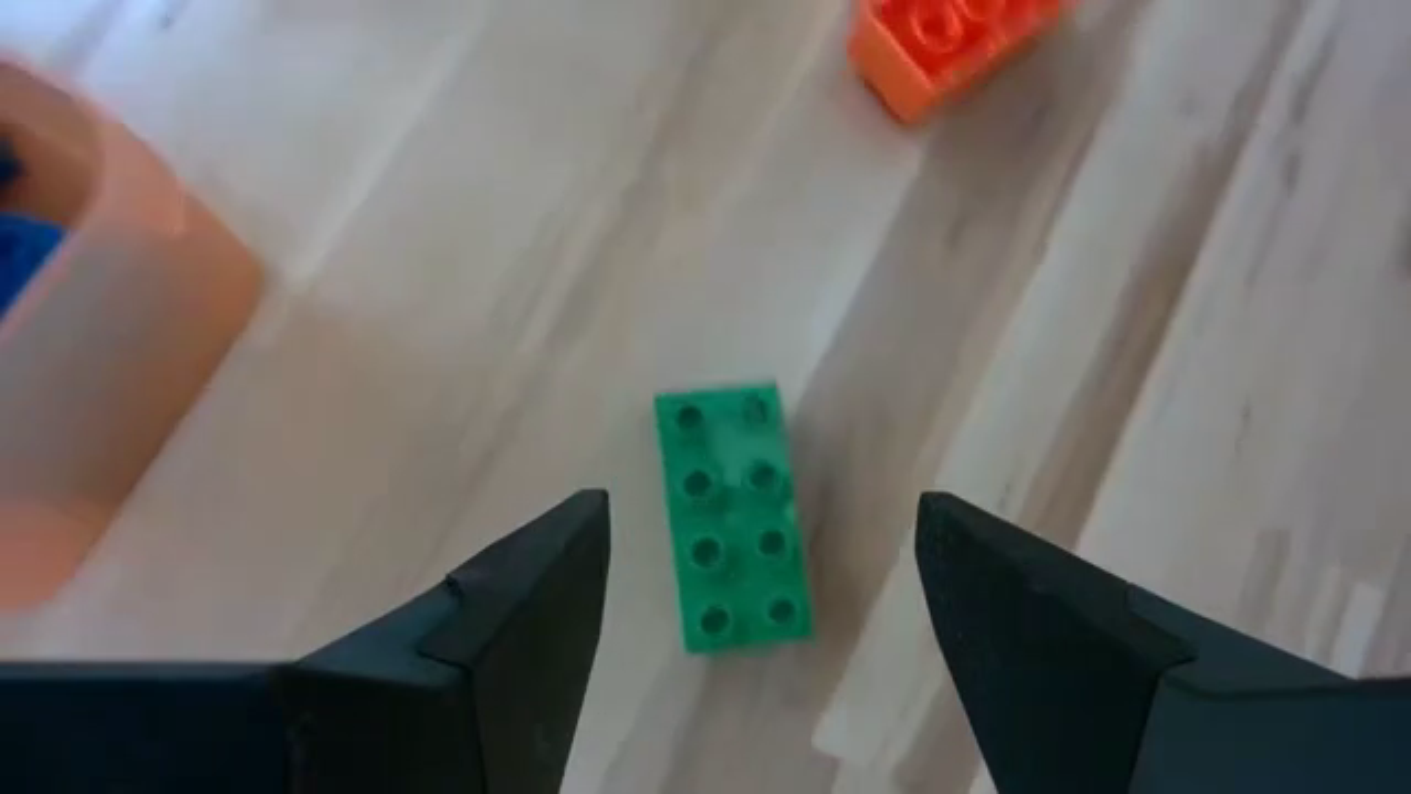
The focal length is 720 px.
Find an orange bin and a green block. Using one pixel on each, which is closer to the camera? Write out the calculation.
Orange bin: pixel (124, 318), depth ≈ 14.7 cm
Green block: pixel (737, 541), depth ≈ 17.2 cm
Comparison: 14.7 < 17.2
Closer to the camera: orange bin
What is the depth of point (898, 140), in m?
0.212
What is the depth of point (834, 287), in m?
0.204
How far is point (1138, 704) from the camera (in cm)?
6.3
